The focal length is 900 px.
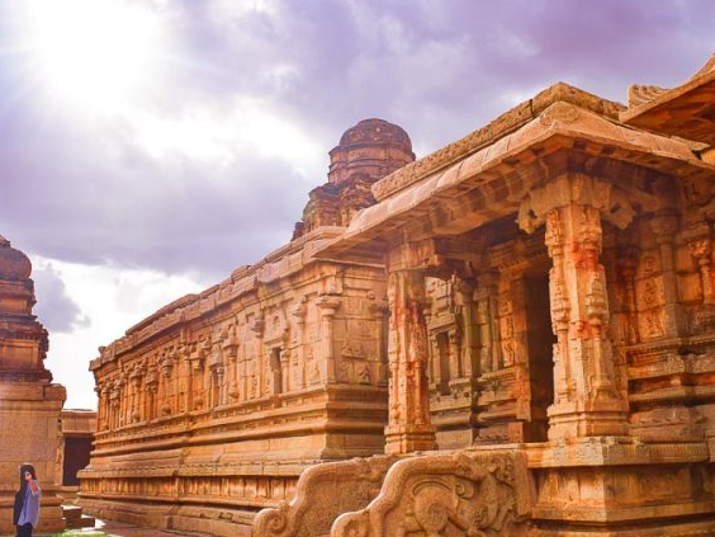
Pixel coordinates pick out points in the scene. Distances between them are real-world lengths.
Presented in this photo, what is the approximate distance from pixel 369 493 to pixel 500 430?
300cm

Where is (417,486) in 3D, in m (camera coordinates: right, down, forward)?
(0.59, 2.12, 8.79)

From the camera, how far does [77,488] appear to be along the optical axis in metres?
33.2

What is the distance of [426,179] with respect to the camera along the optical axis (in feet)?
39.2

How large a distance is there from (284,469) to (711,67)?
10213 mm

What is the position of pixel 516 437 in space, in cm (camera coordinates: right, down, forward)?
(214, 226, 1203)

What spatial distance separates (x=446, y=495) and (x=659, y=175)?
4357mm

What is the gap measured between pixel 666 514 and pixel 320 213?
1823 centimetres

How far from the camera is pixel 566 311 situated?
9223 millimetres

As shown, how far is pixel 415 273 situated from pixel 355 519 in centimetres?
437

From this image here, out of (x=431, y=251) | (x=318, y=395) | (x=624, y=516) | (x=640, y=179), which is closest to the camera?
(x=624, y=516)

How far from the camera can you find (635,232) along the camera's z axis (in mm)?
10654

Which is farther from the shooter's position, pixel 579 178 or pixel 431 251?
pixel 431 251

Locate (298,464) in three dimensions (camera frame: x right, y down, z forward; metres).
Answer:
(-0.94, 3.12, 14.53)

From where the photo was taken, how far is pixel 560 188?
371 inches

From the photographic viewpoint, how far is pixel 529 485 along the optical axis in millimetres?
9230

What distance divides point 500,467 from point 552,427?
2.23 ft

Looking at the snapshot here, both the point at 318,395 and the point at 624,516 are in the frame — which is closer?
the point at 624,516

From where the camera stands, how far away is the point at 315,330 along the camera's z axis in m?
15.3

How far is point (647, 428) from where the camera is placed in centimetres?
996

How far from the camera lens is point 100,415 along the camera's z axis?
30.5 m

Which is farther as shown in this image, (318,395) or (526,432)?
(318,395)

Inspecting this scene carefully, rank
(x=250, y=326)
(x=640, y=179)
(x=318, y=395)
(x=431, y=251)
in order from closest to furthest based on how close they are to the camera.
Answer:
(x=640, y=179) < (x=431, y=251) < (x=318, y=395) < (x=250, y=326)
